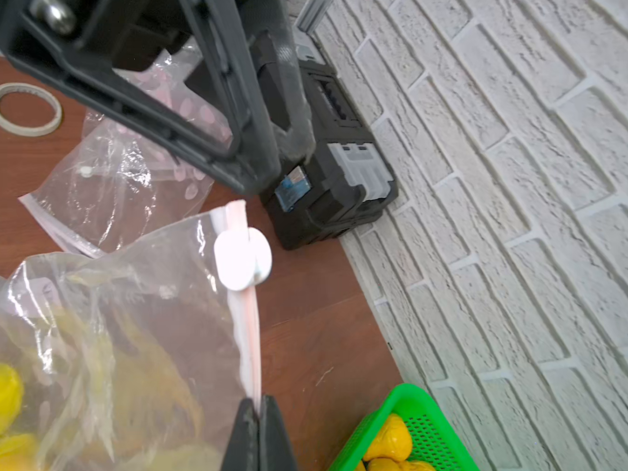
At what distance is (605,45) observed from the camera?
470 mm

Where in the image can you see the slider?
(242, 258)

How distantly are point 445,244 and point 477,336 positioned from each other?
0.515ft

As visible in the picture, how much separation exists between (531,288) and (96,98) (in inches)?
24.19

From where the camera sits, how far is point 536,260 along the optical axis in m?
0.54

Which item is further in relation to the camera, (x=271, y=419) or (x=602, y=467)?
(x=602, y=467)

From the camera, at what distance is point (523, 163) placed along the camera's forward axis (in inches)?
21.12

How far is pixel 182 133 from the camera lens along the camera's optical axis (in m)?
0.09

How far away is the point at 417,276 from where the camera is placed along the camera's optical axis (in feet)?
2.18

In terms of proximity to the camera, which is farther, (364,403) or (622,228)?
(364,403)

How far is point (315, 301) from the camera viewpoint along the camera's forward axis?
59.5cm

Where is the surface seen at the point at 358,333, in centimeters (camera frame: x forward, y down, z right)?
(62.5, 17.7, 7.8)

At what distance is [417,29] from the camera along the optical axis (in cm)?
61.2

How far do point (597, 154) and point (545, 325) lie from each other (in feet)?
0.76

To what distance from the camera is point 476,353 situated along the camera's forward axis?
0.61 m

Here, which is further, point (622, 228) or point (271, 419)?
point (622, 228)

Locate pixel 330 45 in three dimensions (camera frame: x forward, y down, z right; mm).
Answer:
(742, -408, 30)

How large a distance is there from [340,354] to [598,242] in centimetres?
39.1
